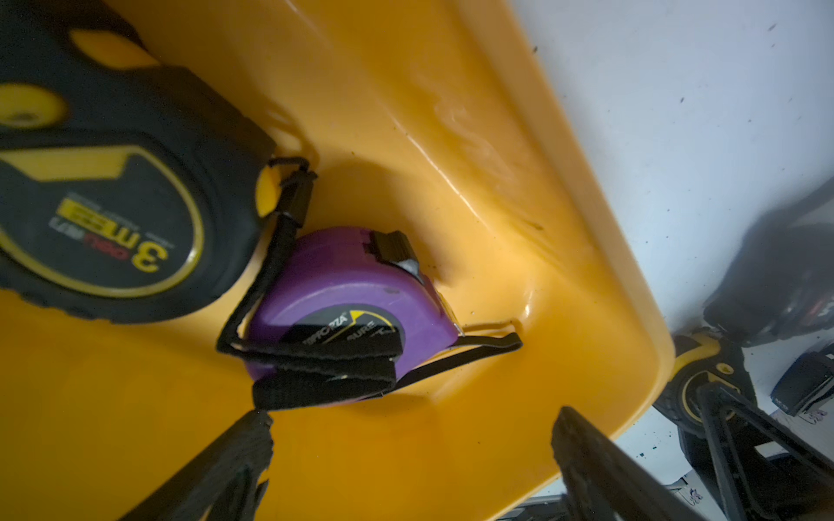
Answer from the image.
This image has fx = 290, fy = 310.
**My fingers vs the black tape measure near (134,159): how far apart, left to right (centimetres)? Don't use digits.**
left by six centimetres

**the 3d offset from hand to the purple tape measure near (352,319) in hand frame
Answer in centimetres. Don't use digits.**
left by two centimetres, up by three centimetres, forward by two centimetres

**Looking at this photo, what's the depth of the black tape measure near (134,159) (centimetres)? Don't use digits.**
six centimetres

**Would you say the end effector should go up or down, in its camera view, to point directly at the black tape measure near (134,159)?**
up

